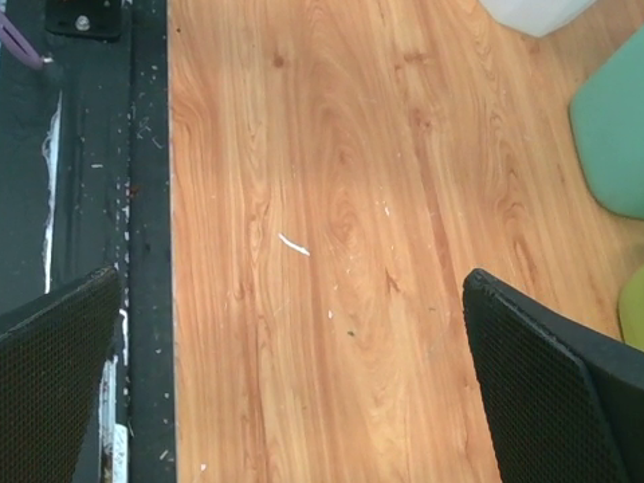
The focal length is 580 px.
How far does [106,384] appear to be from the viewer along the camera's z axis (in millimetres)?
448

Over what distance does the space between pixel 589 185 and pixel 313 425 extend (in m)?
0.428

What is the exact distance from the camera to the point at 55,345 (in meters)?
0.114

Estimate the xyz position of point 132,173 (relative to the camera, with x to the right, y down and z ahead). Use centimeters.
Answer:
(-17.2, -6.2, 51.7)

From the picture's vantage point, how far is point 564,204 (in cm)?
65.4

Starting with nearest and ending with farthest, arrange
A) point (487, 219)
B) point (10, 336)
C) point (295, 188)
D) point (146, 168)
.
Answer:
point (10, 336) < point (146, 168) < point (295, 188) < point (487, 219)

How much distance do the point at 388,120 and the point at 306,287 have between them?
217 millimetres

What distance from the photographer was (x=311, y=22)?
2.105ft

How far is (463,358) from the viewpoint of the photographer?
54.9cm

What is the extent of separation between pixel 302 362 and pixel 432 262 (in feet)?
0.555

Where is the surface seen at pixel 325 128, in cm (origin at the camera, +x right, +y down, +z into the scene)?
(0.3, -11.8, 59.5)

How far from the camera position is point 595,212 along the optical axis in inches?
26.17

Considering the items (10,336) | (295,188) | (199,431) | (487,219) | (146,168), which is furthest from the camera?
(487,219)

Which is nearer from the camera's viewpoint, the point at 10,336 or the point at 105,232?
the point at 10,336

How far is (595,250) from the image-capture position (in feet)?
2.111

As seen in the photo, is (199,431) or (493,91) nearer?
(199,431)

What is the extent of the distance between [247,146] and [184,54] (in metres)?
0.120

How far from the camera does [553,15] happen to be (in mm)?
701

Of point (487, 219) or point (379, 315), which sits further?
point (487, 219)

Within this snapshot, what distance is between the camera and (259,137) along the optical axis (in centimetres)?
56.8

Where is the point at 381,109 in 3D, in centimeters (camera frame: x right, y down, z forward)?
(6.5, -14.5, 62.7)

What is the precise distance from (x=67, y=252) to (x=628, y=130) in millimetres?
565
